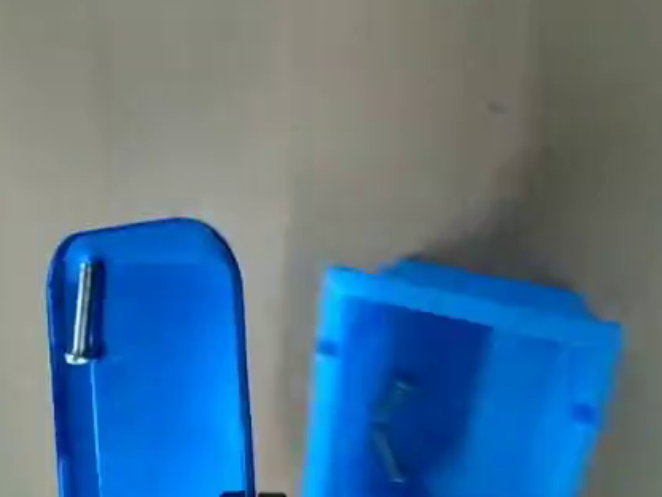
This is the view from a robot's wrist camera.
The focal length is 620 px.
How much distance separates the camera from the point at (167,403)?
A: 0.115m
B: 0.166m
B
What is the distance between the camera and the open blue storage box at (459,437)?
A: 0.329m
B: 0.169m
A
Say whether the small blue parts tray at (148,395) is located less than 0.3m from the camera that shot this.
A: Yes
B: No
A
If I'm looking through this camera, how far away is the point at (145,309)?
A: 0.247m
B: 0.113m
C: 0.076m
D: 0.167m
D
